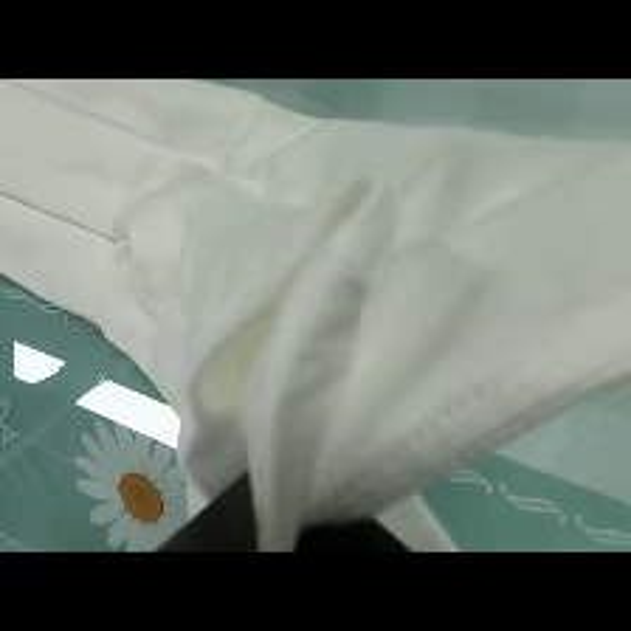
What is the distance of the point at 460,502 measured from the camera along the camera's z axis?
1.070 ft

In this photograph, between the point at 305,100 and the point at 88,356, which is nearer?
the point at 305,100

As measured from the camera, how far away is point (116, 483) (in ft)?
1.49

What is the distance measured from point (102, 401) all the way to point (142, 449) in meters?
0.04

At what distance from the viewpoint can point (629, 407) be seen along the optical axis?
27.6 cm

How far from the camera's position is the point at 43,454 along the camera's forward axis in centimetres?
48.3

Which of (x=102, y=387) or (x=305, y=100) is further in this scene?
(x=102, y=387)

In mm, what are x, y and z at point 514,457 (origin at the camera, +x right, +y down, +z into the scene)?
(114, 51, 306)

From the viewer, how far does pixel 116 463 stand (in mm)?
448

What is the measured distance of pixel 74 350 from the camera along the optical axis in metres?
0.43

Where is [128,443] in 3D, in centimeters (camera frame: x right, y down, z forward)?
(-9.8, 6.3, 43.6)

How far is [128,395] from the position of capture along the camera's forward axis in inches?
16.59

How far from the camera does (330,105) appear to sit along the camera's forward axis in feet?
1.00

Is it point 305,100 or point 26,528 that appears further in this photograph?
point 26,528

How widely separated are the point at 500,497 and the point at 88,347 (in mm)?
267

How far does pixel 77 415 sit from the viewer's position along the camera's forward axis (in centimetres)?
45.2

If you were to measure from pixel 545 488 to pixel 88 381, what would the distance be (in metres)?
0.29

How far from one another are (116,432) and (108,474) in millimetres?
38

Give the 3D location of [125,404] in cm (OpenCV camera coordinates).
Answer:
(-9.8, 3.5, 42.5)

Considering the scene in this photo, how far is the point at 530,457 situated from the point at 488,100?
161mm

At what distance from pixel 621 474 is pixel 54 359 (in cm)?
34.8
